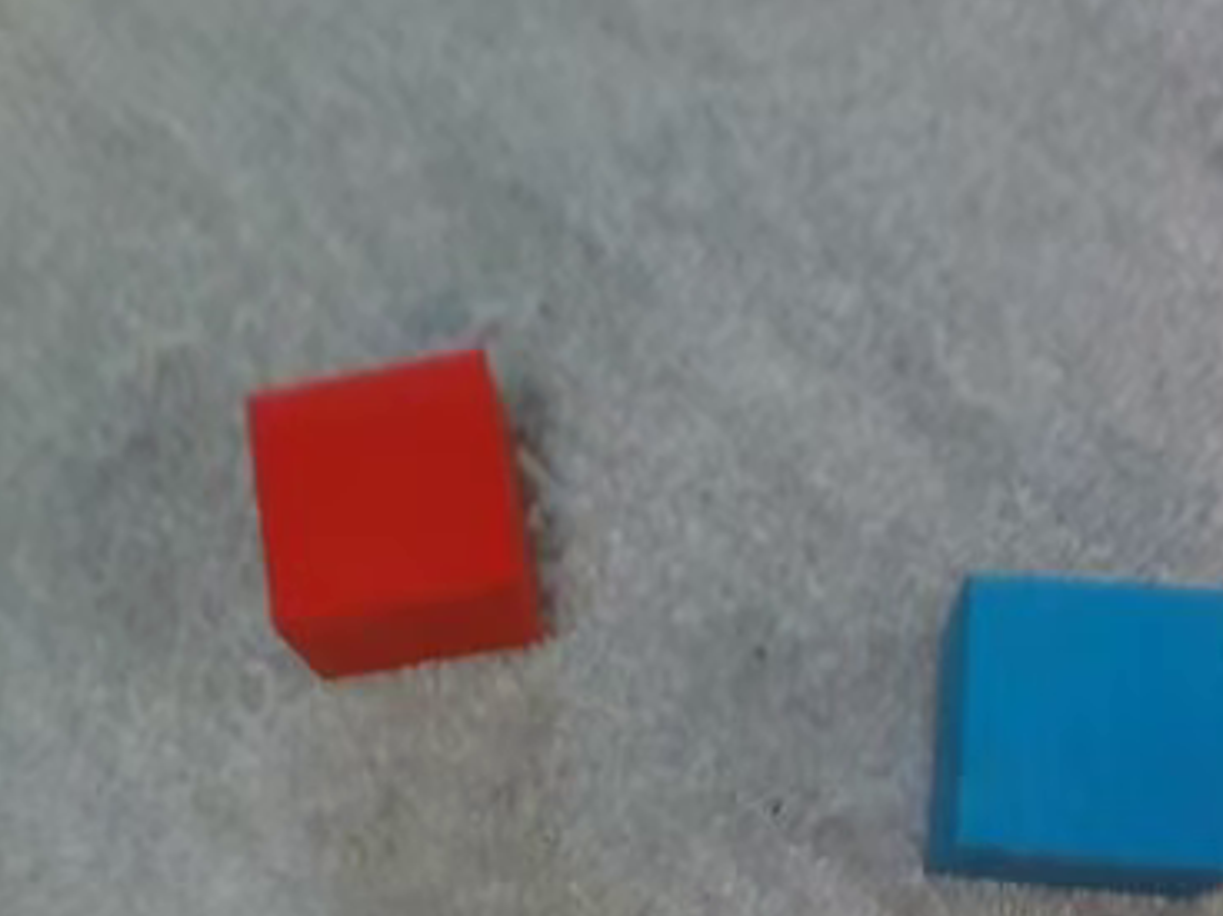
The real width of the red cube at x=394, y=514 is roughly 0.039 m.
The depth of the blue cube at x=1101, y=727 is 0.269 m.
